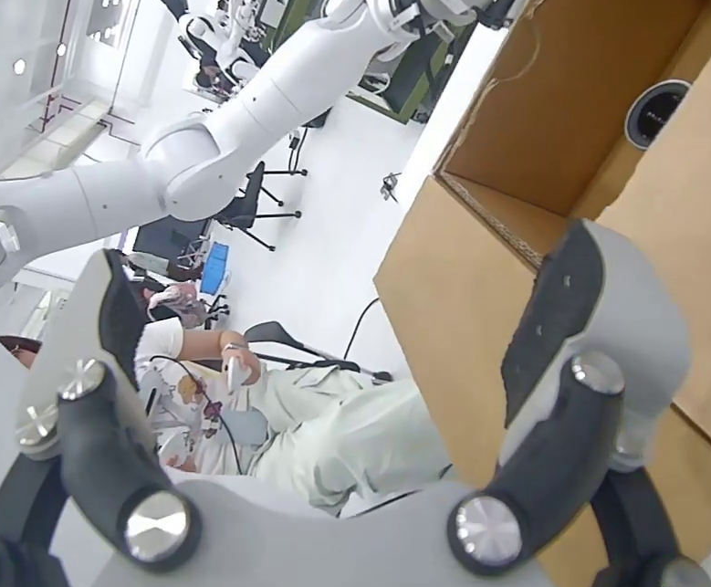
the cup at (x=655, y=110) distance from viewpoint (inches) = 11.6
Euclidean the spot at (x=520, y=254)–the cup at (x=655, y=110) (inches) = 6.2
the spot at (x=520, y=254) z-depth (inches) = 10.8
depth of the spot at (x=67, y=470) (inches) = 2.7
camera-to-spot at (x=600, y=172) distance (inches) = 16.0
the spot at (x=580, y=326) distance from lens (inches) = 3.3
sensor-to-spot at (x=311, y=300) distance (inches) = 108.0
